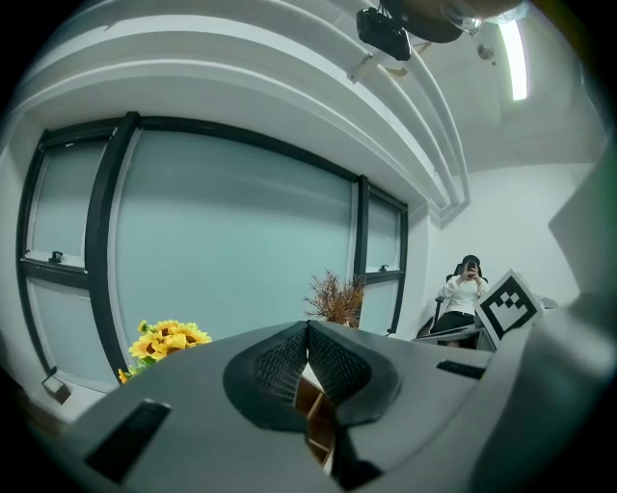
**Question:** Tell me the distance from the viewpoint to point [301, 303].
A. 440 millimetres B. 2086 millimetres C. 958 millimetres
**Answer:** C. 958 millimetres

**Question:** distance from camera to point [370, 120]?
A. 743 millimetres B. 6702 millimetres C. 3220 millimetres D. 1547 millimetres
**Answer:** A. 743 millimetres

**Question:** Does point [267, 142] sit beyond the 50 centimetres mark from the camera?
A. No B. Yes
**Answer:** B. Yes

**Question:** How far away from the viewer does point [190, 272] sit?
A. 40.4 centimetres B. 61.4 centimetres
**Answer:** B. 61.4 centimetres

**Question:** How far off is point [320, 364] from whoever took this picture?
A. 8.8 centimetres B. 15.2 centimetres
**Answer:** A. 8.8 centimetres

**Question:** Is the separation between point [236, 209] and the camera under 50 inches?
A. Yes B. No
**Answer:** A. Yes

